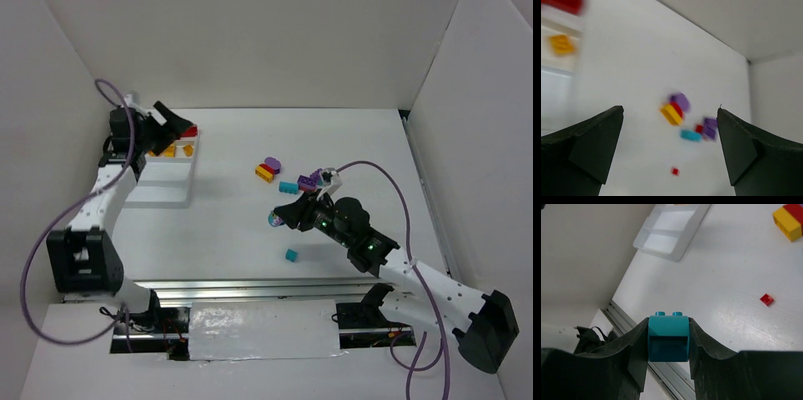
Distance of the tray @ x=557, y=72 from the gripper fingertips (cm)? 25.7
